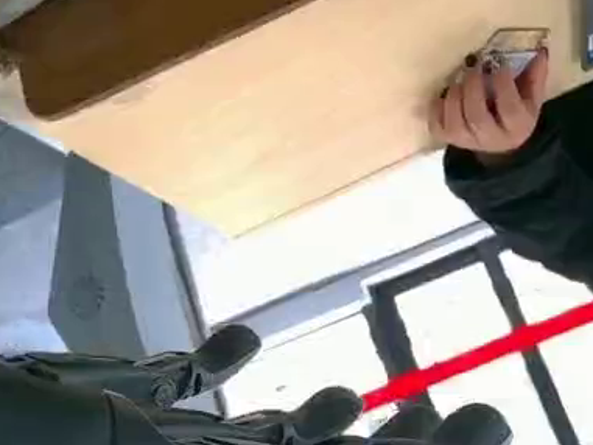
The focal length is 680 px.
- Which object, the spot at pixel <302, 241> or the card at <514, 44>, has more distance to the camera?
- Probably the spot at pixel <302, 241>.
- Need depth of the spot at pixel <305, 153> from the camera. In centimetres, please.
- 58.3 centimetres.
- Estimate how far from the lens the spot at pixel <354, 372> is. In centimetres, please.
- The depth is 367.0 centimetres.
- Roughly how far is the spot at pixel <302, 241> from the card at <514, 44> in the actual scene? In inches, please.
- Somewhere around 93.7 inches.
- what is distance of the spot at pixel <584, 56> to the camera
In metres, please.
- Close to 0.553 metres.
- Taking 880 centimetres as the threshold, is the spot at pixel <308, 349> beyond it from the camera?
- no
